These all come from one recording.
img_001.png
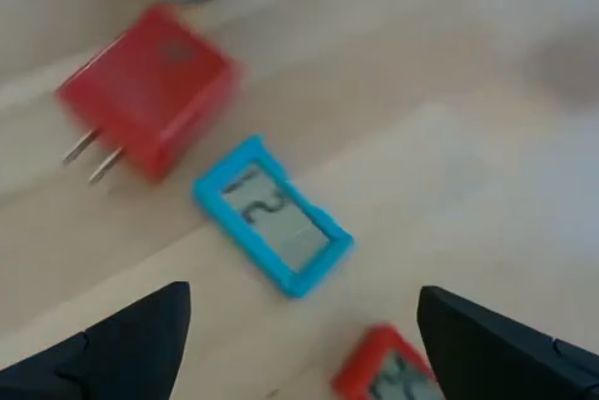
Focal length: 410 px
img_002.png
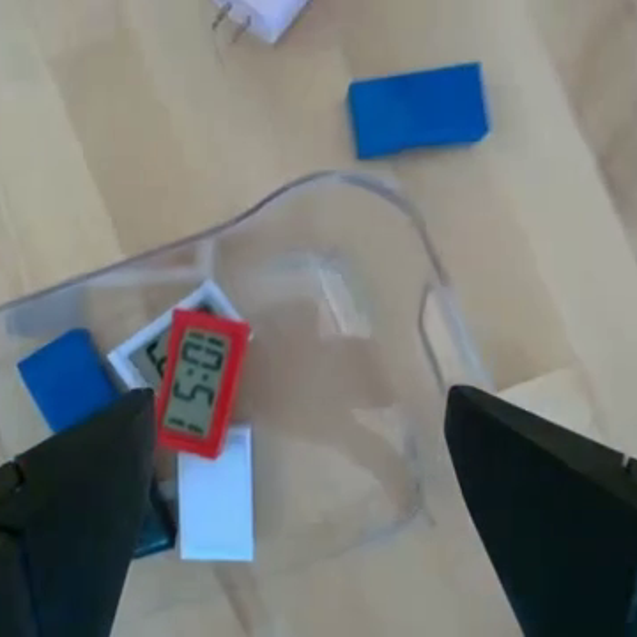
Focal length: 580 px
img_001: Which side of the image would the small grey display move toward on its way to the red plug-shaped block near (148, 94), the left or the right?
left
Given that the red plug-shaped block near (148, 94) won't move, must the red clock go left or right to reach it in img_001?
left
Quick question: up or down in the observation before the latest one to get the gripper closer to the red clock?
down
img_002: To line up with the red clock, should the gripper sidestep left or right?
left
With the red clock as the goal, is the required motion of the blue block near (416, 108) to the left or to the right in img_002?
left
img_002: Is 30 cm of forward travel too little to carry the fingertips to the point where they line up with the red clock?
nope
